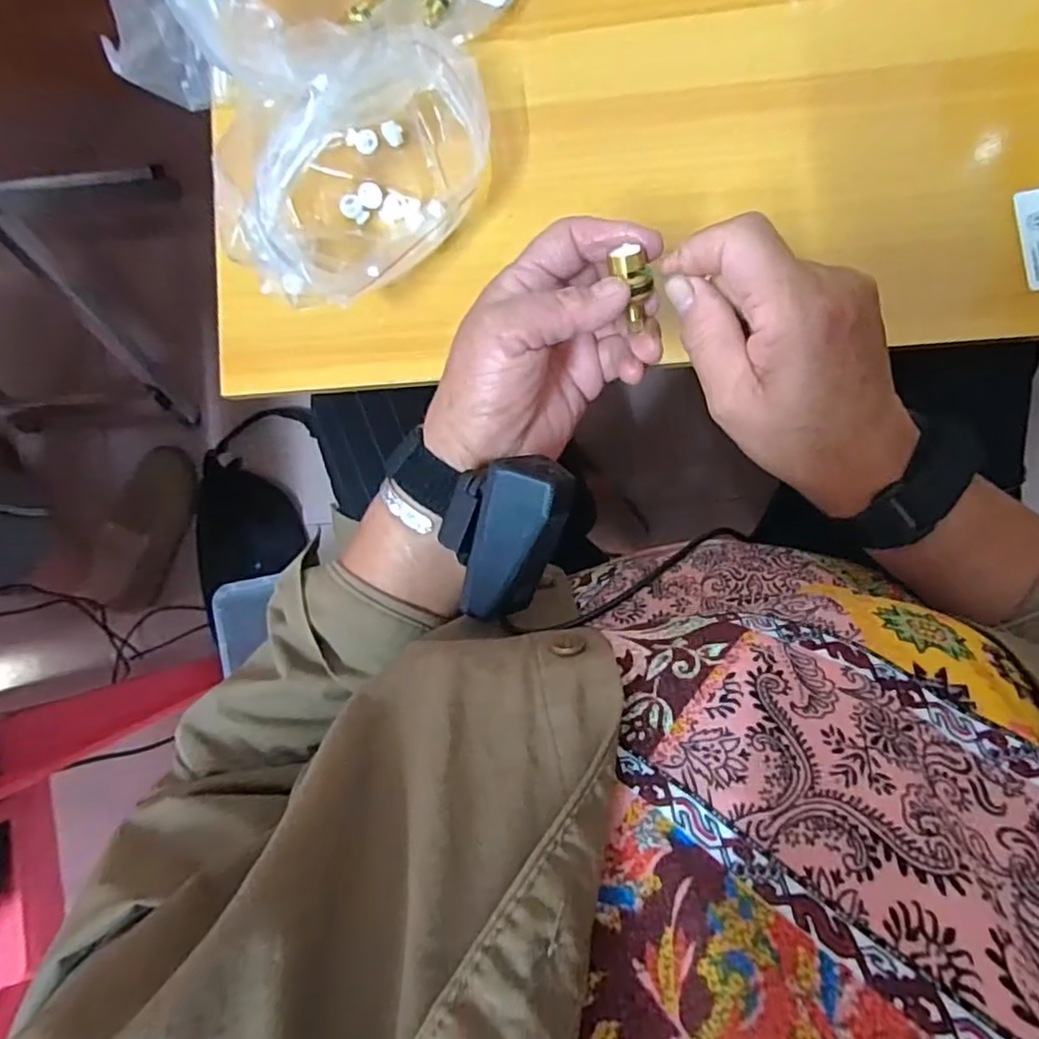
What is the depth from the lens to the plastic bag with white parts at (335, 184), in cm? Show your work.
Opposite edges: (214, 166), (489, 166)
Real size across the view ≈ 16.0 cm
Size in pixels = 489 − 214 = 275 px
Focal length ≈ 640 px
Distance = focal length × real size / size in pixels = 640 × 16.0 / 275 = 37.2 cm
